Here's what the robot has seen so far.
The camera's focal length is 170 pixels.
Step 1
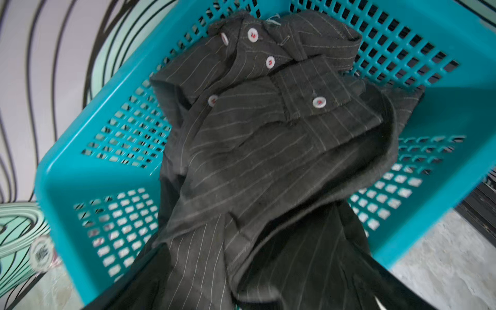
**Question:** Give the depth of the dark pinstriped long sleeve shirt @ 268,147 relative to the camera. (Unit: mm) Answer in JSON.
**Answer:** {"value_mm": 149}

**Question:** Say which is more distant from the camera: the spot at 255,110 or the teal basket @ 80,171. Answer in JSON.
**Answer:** {"value": "teal basket @ 80,171"}

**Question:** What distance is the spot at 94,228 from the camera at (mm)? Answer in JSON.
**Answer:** {"value_mm": 176}

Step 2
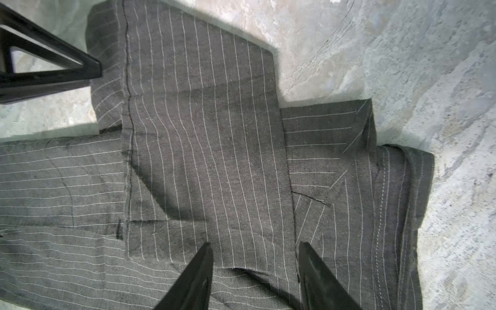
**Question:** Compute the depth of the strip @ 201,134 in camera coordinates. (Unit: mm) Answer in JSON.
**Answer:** {"value_mm": 184}

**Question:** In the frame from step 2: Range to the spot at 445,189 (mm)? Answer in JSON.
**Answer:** {"value_mm": 153}

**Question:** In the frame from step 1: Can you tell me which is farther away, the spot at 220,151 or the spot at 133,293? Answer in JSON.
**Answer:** {"value": "spot at 220,151"}

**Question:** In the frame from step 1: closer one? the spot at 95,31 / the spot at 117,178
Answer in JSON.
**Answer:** {"value": "spot at 95,31"}

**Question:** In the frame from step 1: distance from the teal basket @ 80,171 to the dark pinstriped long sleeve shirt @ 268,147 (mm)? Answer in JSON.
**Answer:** {"value_mm": 210}

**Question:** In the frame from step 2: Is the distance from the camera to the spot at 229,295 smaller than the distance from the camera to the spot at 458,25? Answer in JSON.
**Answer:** {"value": false}

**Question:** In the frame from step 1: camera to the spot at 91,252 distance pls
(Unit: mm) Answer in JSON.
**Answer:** {"value_mm": 162}

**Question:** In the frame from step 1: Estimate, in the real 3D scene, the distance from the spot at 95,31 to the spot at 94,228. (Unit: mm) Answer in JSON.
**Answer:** {"value_mm": 171}

